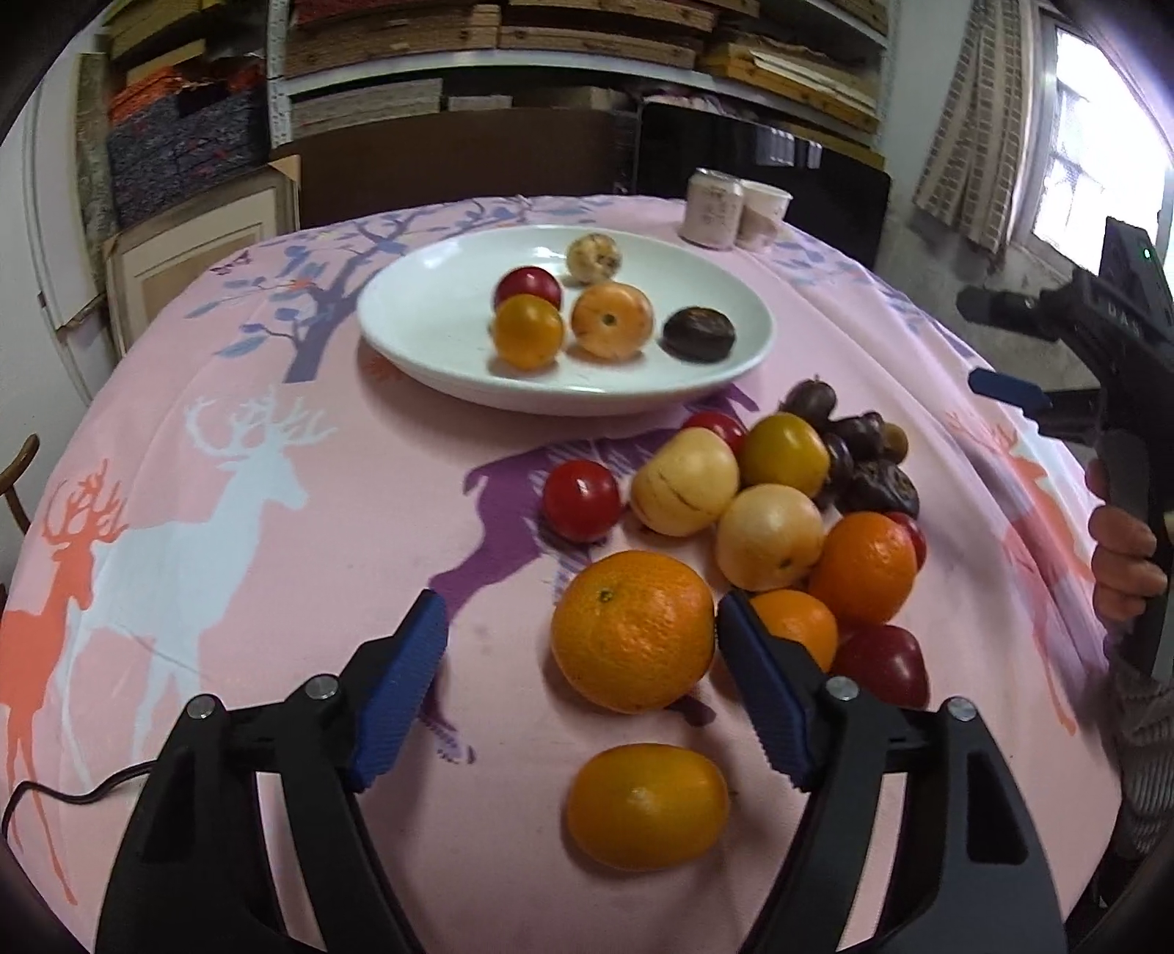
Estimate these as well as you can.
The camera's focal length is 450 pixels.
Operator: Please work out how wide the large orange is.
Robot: 4 centimeters
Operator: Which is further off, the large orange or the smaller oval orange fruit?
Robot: the large orange
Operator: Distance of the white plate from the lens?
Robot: 25 centimeters
